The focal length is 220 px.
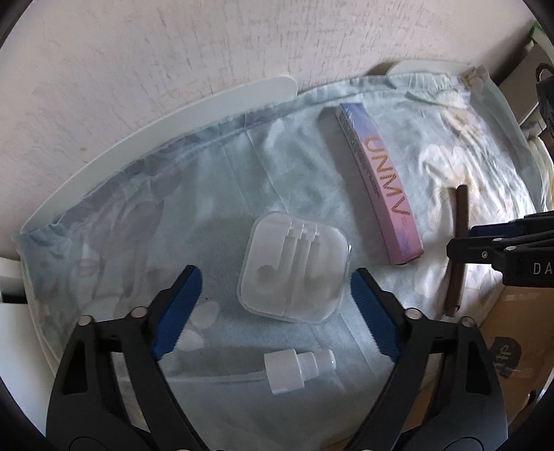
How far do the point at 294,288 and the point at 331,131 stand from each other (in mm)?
124

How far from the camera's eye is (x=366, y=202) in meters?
0.146

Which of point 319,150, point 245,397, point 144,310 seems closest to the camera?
point 144,310

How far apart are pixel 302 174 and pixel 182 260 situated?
0.102 meters

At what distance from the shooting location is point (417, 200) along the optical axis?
147 mm

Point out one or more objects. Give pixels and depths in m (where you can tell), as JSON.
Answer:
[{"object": "small spray bottle", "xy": [297, 365]}, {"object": "white table", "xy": [171, 116]}, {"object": "cardboard container", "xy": [513, 347]}, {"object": "plastered wall", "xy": [207, 39]}, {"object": "clear plastic earphone case", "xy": [295, 267]}, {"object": "pink-purple box", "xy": [379, 194], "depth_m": 0.136}]

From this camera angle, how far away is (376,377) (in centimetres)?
11.4

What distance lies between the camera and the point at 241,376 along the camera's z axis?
4.51 inches

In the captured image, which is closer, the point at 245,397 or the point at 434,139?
the point at 245,397

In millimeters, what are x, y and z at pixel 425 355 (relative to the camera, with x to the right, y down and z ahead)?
(49, 43, 48)

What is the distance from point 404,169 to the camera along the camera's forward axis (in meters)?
0.152

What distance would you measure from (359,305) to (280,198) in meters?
0.084

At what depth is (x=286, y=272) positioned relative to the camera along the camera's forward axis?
12.0cm

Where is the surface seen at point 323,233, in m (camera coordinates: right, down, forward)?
(0.028, 0.005, 0.125)

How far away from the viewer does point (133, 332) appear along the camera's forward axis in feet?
0.196

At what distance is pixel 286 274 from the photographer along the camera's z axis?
12.0 centimetres

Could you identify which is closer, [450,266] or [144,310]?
[144,310]

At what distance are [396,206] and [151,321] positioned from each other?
155 mm
